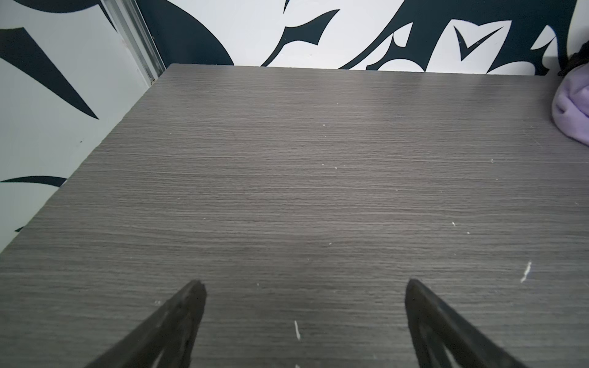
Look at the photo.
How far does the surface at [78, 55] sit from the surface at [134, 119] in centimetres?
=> 11.8
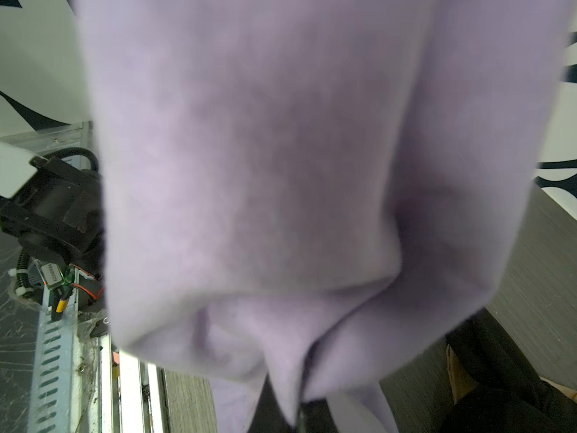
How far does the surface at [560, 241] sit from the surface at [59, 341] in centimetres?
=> 76.0
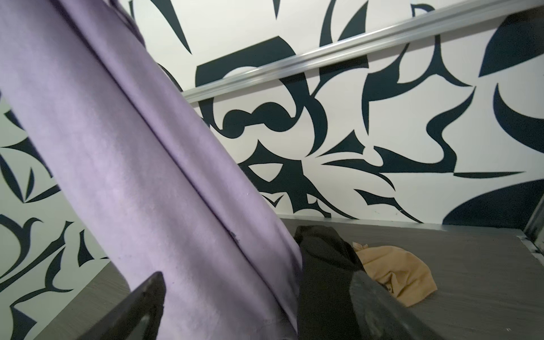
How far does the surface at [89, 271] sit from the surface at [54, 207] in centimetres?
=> 24.5
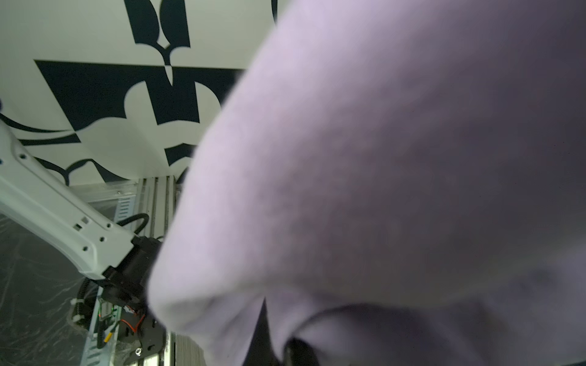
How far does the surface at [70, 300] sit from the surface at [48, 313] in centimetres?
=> 3.1
